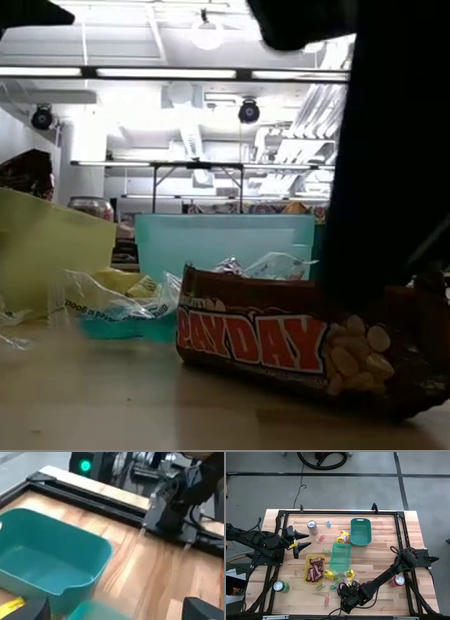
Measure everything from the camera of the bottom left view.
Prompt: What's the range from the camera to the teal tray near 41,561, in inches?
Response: 22.4 in

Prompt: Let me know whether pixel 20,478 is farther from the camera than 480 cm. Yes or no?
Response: No

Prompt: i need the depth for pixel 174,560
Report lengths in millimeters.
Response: 682 mm

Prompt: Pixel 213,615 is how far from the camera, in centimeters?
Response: 8.9 cm

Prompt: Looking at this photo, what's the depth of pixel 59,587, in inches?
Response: 20.7 in

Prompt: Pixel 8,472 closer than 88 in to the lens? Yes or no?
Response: No

